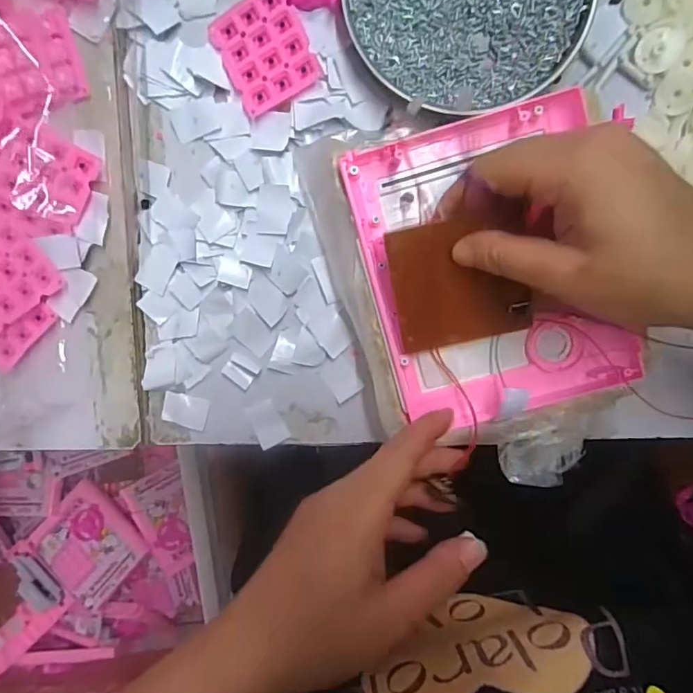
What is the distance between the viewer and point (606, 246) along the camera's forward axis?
20.3 cm

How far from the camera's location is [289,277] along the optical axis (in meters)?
0.316

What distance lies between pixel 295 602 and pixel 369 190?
213 millimetres

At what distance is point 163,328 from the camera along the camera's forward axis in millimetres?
325

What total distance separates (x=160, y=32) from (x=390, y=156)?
0.158m

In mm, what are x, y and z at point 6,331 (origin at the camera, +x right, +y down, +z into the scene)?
(-207, -9, 300)

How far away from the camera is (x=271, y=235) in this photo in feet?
1.031

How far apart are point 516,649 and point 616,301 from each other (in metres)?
0.156

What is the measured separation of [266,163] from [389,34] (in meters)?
0.103

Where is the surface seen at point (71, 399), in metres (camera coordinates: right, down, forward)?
(-0.176, 0.033, 0.317)

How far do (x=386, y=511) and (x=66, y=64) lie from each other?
30.6 cm

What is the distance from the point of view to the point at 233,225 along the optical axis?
31.4 cm

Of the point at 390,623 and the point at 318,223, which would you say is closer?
the point at 390,623

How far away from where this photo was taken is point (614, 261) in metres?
0.203

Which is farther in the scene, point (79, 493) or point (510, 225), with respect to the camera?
point (79, 493)

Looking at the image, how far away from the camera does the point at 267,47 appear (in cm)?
29.2

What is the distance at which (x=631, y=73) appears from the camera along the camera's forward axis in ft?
0.992

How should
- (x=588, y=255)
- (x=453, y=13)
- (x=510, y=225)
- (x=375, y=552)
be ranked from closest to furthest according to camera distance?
(x=588, y=255) < (x=375, y=552) < (x=510, y=225) < (x=453, y=13)

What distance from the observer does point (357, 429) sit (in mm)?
332

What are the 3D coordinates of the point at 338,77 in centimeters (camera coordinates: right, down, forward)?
(-0.6, -15.9, 29.6)

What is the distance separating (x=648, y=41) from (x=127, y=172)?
1.040ft

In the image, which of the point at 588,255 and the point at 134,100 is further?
the point at 134,100

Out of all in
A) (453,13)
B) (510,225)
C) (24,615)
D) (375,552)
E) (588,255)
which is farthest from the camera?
(24,615)
